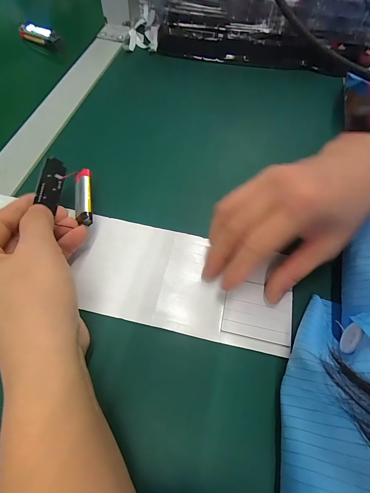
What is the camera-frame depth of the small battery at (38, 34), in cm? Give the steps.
Edges: (19, 28), (58, 39)
Physical span across the line of sight ~ 5.6 cm
Span in pixels = sqrt((58 - 19)**2 + (39 - 28)**2) = 41 px
Focal length ~ 270 px
Depth = focal length * physical span / span in pixels = 270 * 5.6 / 41 = 36.9 cm
